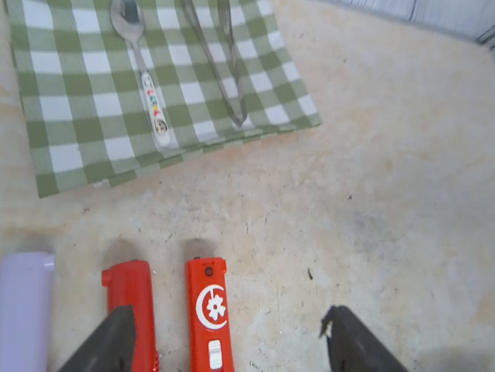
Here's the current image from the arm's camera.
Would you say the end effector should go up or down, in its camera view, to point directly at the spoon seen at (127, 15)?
up
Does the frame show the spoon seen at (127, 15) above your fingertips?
yes
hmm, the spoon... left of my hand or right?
left
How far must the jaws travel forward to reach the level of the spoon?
0.290m
